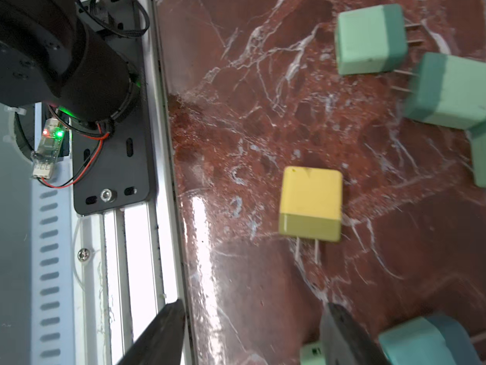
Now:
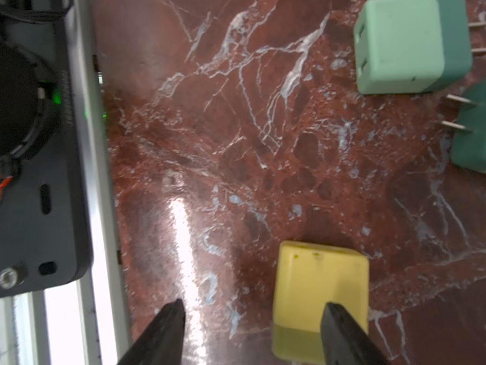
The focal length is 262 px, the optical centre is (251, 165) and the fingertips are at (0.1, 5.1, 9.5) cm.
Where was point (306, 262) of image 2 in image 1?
[300, 173]
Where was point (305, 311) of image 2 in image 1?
[299, 203]
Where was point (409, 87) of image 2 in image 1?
[370, 68]
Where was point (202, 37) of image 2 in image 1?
[232, 44]
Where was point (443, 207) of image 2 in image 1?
[399, 148]
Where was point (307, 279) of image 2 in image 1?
[301, 184]
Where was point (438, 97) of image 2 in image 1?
[392, 74]
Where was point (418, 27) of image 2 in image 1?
[371, 27]
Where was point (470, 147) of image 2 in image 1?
[410, 102]
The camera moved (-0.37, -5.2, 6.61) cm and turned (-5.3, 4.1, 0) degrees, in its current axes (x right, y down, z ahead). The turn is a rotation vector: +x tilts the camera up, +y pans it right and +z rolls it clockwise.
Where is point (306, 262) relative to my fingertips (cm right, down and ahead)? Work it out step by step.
Same point in image 1: (300, 173)
Lens distortion: small
Corrected for the turn = (300, 173) rotated by (5.3, -4.1, 0) degrees = (281, 149)
Shift in y = 149 - 262 = -113 px
Pixels from centre = 149 - 165 = -16 px
Depth = (focal length * move down - pixels from centre * move ahead) / shift = (262 * (-5.2) - (-16) * 6.61) / (-113) = (-1362.4 - (-105.76)) / (-113) = -1256.64 / (-113) = 11.1 cm
Right of the camera ~ 2.4 cm
Down from the camera ~ 3.8 cm
From the fingertips = (right, down, depth) - fingertips = (2.4, 3.8, 11.1) - (0.1, 5.1, 9.5) = (2.3, -1.3, 1.6) cm
Would the fingertips close on that exact spot? no
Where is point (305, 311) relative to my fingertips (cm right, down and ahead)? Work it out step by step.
Same point in image 1: (299, 203)
Lens distortion: small
Corrected for the turn = (299, 203) rotated by (5.3, -4.1, 0) degrees = (279, 178)
Shift in y = 178 - 311 = -133 px
Pixels from centre = 178 - 165 = 13 px
Depth = (focal length * move down - pixels from centre * move ahead) / shift = (262 * (-5.2) - 13 * 6.61) / (-133) = (-1362.4 - 85.93) / (-133) = -1448.33 / (-133) = 10.9 cm
Right of the camera ~ 2.3 cm
Down from the camera ~ 5.7 cm
From the fingertips = (right, down, depth) - fingertips = (2.3, 5.7, 10.9) - (0.1, 5.1, 9.5) = (2.2, 0.6, 1.4) cm
Would the fingertips close on that exact spot? maybe
